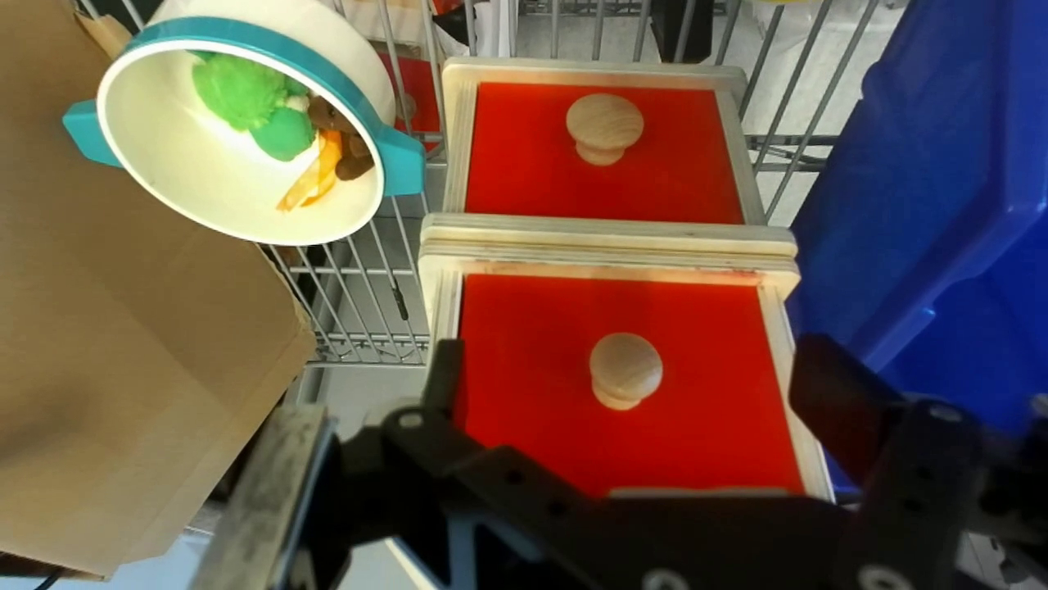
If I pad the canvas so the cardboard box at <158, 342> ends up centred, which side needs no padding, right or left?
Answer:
Right
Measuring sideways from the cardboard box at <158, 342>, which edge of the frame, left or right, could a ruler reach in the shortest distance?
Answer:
Left
